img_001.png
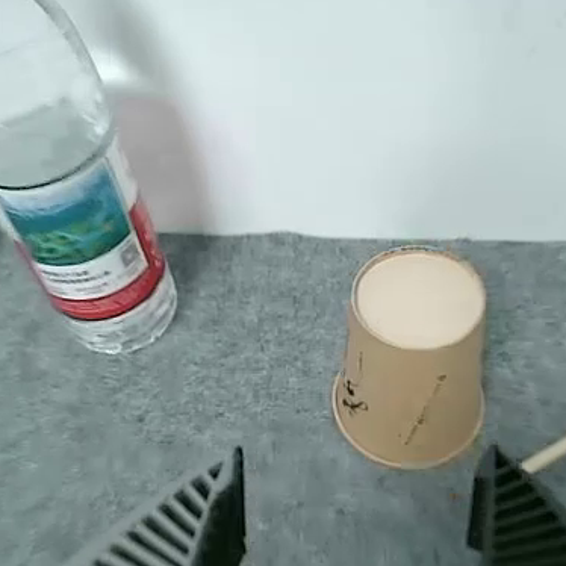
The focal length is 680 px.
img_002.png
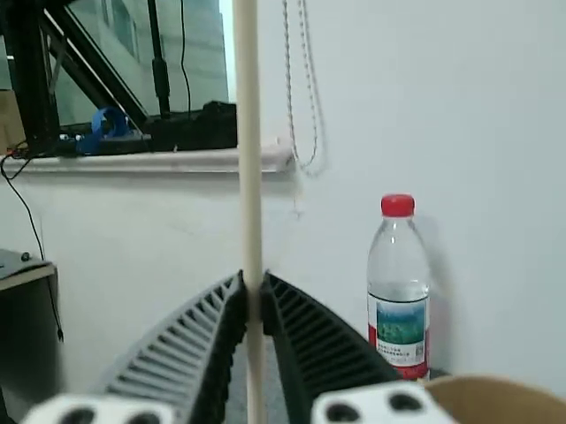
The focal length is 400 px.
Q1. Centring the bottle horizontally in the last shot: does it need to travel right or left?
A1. left

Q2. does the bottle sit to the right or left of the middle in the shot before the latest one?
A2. left

